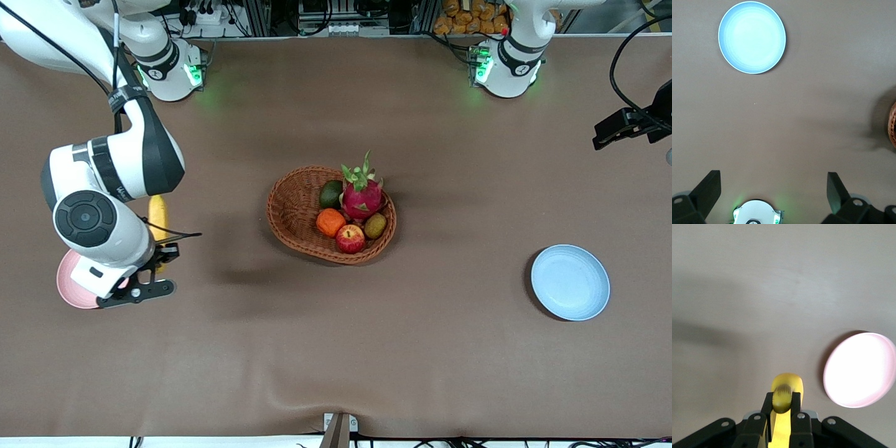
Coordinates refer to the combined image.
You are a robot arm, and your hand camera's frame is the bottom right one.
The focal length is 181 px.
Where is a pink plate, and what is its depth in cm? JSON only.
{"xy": [862, 369], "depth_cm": 44.2}
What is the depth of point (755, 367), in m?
0.389
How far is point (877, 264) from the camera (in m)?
0.393
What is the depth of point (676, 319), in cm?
33.0
